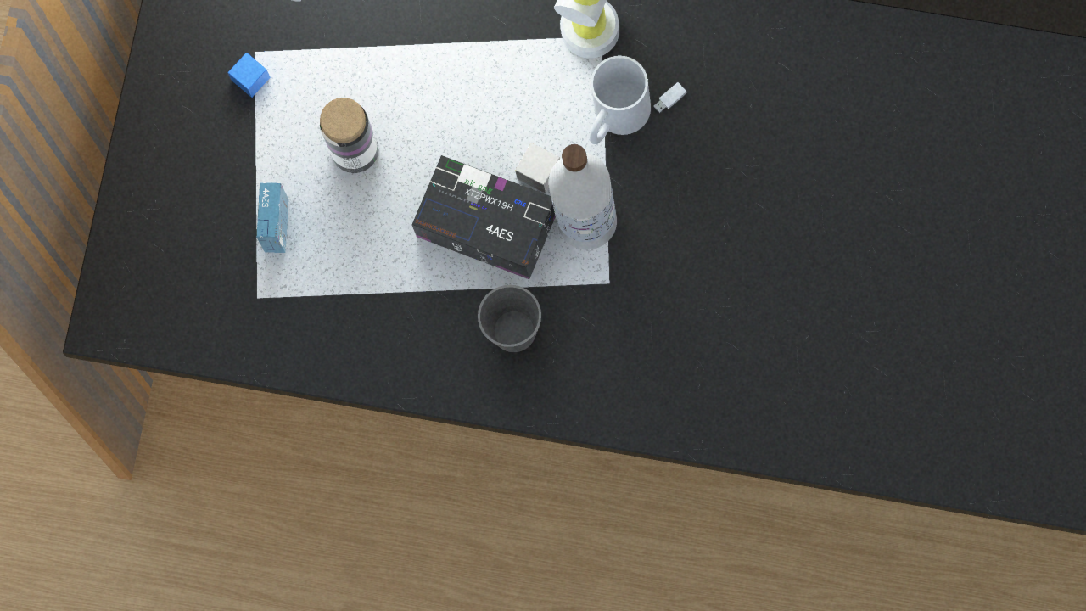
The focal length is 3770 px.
**Question:** How far into the scene is point (653, 204), counting from the camera?
(a) 11.0 feet (b) 15.8 feet (c) 22.7 feet
**Answer:** b

**Question:** Quick one: depth of the mug at (619, 98)?
(a) 15.9 feet (b) 27.9 feet
**Answer:** a

**Question:** Identify whichever of point (197, 548) and the jar at (349, 135) lies farther from the camera.
(a) the jar at (349, 135) (b) point (197, 548)
**Answer:** b

**Question:** Would the bottle at (582, 198) be more than 30 feet from the camera in this shot?
(a) No (b) Yes
**Answer:** a

